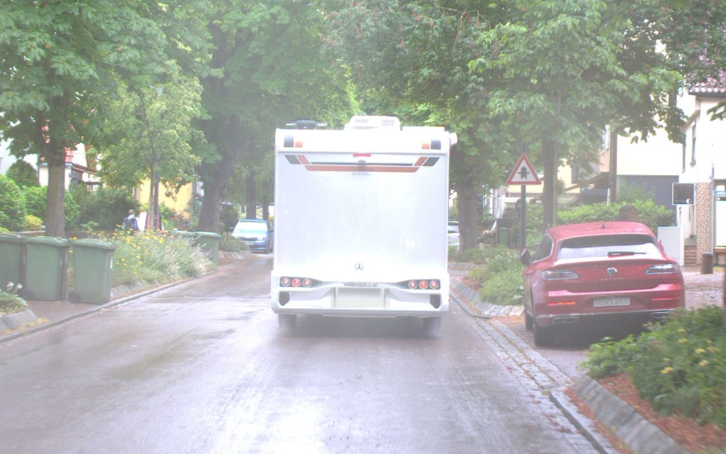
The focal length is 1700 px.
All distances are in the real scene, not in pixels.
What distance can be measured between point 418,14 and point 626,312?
1562 cm

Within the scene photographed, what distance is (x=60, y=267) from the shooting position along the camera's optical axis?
28.3m

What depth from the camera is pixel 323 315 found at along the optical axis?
2088 cm

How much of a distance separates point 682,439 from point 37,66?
20.8 meters

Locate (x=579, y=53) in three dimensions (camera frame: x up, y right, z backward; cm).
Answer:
(292, 369, -2888)

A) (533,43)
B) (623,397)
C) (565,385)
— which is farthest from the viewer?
(533,43)

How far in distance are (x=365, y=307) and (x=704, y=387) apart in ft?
33.2

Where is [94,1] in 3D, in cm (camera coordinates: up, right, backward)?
(386, -464, -2939)

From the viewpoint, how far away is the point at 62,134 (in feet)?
101

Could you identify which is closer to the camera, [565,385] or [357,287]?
[565,385]

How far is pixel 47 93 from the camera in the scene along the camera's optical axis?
27.9 meters

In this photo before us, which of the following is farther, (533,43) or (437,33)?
(437,33)

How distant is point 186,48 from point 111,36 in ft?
6.35

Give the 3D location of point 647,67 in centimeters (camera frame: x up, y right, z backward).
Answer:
(311, 557, -3321)

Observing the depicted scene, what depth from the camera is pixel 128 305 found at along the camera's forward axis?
28.5m

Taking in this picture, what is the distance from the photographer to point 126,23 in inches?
1133

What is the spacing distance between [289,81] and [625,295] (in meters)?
37.3

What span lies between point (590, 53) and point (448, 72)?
3037 mm

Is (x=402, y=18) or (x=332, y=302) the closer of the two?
(x=332, y=302)

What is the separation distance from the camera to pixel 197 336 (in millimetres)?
21318

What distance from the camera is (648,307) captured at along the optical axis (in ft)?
64.4

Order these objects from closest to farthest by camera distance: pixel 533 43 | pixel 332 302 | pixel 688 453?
pixel 688 453, pixel 332 302, pixel 533 43

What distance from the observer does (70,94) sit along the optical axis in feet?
91.6
